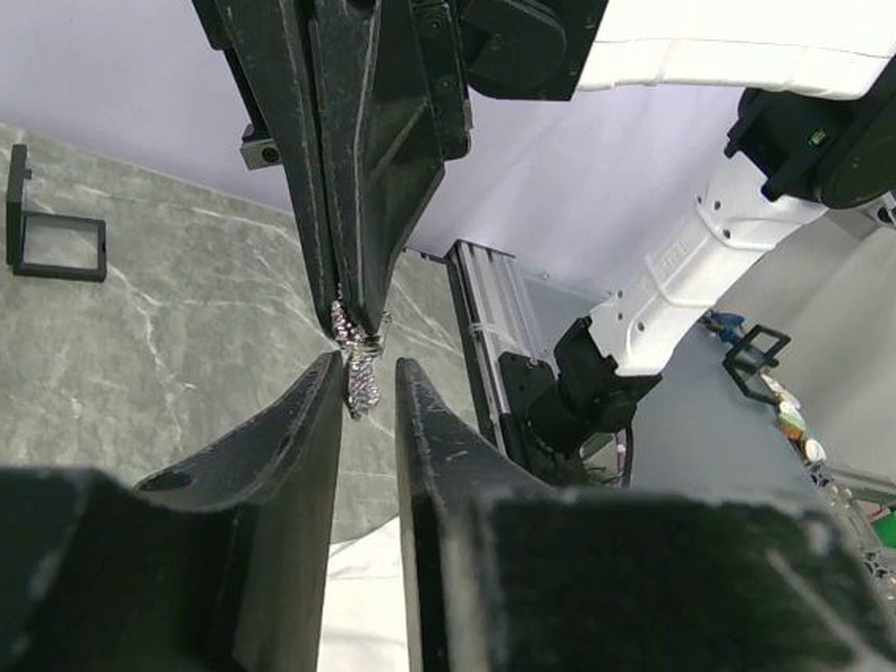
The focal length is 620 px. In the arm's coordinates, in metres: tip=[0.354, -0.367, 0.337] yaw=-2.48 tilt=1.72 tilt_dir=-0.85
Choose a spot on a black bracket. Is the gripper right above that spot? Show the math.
Black bracket: at (21, 220)
Spot straight below the gripper: (368, 370)
Gap right in the image ≈ -0.194 m
Gap up in the image ≈ 0.278 m
Image right, in the arm's axes = (cos(yaw), sin(yaw)) = (cos(-2.48), sin(-2.48)) = (-0.789, -0.614)
Image up, in the arm's axes = (-sin(yaw), cos(yaw)) = (0.614, -0.789)
Move = gap right × image right + gap up × image up = -0.194 × (-0.789, -0.614) + 0.278 × (0.614, -0.789) = (0.324, -0.100) m
Goal = tip + move = (0.354, -0.367) + (0.324, -0.100) = (0.678, -0.467) m
Distance to move = √(0.324² + (-0.100)²) = 0.339 m
Lined up (within 0.02 m)? 0.339 ≥ 0.02, so no
